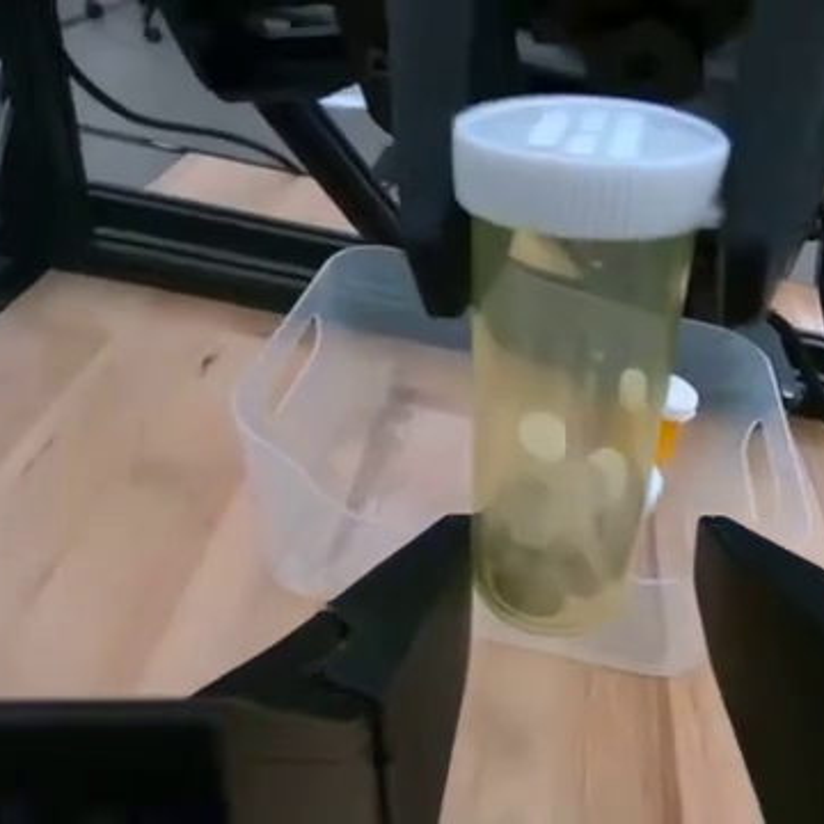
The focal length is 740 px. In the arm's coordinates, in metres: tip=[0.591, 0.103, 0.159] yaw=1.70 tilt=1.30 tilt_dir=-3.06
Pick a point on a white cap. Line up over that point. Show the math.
White cap: pixel (582, 168)
Going straight down, the gripper lands at: (595, 543)
Gap right in the picture ≈ -0.017 m
Gap up in the picture ≈ -0.016 m (as if seen from straight overhead; perspective puts the point's pixel above the landing spot)
Picture right, in the arm's axes = (cos(yaw), sin(yaw)) = (cos(1.70), sin(1.70)) = (-0.129, 0.992)
Picture up, in the arm's axes = (-sin(yaw), cos(yaw)) = (-0.992, -0.129)
Move = gap right · picture right + gap up · picture up = -0.017 · (-0.129, 0.992) + (-0.016) · (-0.992, -0.129) = (0.018, -0.015) m
Goal = tip + move = (0.591, 0.103) + (0.018, -0.015) = (0.609, 0.088) m
Distance to move = √(0.018² + (-0.015)²) = 0.023 m
Lined up before moving (within 0.02 m)? 0.023 ≥ 0.02, so no
